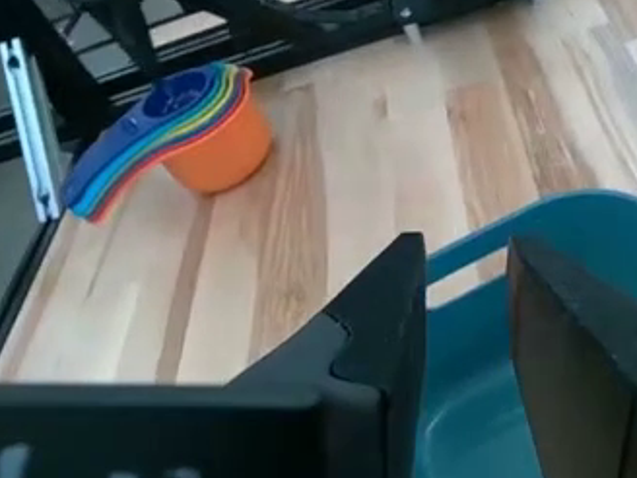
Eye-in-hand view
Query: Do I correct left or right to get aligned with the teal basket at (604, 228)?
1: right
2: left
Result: 1
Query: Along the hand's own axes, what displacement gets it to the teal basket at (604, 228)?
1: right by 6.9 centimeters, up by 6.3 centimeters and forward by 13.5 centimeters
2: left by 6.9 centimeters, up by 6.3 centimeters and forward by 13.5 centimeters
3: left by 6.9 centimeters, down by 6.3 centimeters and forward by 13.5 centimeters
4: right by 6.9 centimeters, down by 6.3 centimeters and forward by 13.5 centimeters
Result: 4
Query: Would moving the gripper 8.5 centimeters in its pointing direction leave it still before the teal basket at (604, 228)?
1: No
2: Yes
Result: 2
